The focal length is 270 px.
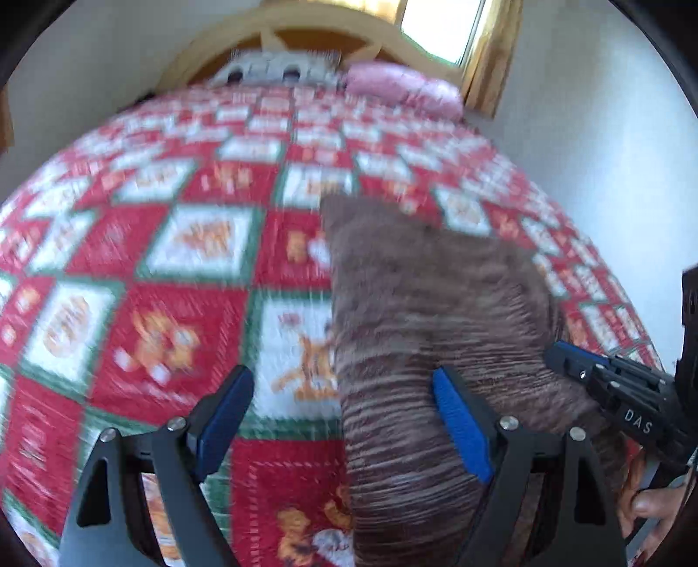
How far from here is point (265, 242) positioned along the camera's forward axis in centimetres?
19.9

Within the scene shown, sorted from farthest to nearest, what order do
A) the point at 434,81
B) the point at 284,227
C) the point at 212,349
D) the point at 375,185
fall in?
the point at 434,81 → the point at 375,185 → the point at 284,227 → the point at 212,349

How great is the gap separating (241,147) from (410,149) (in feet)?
1.054

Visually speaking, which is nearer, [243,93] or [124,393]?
[124,393]

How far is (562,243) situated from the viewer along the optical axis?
377 millimetres

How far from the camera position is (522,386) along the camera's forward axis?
0.126 metres

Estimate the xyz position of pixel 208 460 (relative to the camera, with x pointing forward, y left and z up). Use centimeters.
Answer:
(6.2, 4.0, -4.9)

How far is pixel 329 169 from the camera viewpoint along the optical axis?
0.994ft

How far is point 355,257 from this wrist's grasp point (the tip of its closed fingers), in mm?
64

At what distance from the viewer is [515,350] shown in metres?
0.142

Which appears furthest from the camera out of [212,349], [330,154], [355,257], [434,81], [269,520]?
[434,81]

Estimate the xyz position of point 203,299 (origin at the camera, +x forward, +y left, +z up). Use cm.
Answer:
(15.5, 8.8, -0.2)

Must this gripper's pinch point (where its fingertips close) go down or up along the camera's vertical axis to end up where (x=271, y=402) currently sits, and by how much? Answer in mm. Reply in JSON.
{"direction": "down", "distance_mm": 19}

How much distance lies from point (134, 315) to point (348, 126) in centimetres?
54.1

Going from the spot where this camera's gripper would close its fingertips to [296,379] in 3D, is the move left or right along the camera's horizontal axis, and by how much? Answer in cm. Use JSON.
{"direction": "left", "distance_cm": 2.3}

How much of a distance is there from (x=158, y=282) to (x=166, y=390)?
0.080 m

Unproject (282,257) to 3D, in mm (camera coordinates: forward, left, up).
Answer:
(193, 43, 29)

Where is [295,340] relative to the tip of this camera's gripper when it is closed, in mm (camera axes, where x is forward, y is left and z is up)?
(21, 26, 9)

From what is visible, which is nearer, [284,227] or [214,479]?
[214,479]

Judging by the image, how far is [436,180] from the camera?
1.200 ft

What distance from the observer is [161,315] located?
14.0 cm

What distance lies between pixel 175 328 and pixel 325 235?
130 millimetres

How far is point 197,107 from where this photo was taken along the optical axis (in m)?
0.517

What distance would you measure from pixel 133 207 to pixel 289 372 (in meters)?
0.229

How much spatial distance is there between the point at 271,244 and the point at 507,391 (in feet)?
0.630

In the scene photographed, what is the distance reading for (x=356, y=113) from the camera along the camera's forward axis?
24.16 inches
